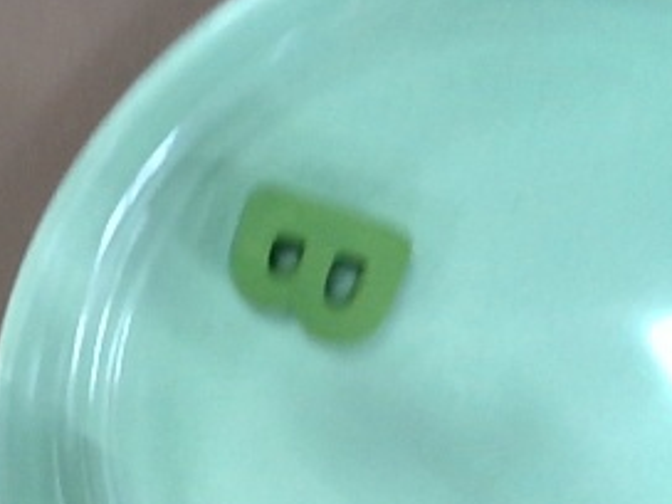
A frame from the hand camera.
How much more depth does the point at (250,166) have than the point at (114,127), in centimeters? Just about 2.7 cm.
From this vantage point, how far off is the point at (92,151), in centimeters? Roughly 14.8 cm.
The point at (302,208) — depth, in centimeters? Somewhere near 17.4 cm.
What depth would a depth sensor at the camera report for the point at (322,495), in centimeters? It's 19.2 cm away.
